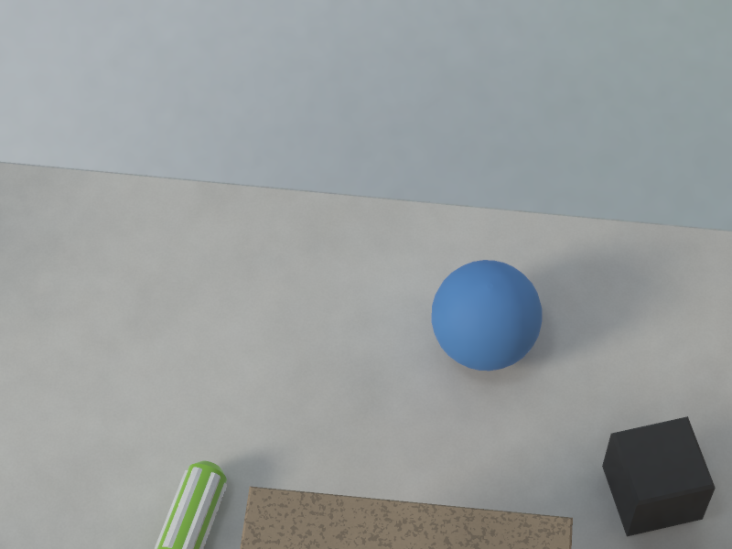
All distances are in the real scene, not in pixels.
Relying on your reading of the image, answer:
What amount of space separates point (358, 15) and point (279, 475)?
3.547 feet

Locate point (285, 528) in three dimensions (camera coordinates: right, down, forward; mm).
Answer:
(-26, 81, 555)

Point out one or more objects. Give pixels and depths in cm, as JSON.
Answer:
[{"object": "ball", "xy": [487, 315], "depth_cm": 65.1}]

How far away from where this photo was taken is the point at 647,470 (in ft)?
2.061

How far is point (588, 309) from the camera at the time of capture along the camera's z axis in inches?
27.53

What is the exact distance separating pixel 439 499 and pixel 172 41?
108.3 cm

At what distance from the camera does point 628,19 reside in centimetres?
168.8

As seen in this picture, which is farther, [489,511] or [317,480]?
[317,480]

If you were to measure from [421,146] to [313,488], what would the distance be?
3.188 feet

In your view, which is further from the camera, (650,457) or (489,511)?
(650,457)

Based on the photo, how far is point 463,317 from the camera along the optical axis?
654mm

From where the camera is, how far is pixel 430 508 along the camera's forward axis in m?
0.559

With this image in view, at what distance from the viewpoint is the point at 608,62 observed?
65.32 inches

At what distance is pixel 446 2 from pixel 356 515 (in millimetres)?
1194

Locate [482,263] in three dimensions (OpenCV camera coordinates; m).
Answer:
(0.045, -0.004, 0.666)

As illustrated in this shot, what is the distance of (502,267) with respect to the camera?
66.3 cm

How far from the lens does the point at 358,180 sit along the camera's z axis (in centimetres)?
158.5

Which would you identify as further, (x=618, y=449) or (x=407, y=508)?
(x=618, y=449)
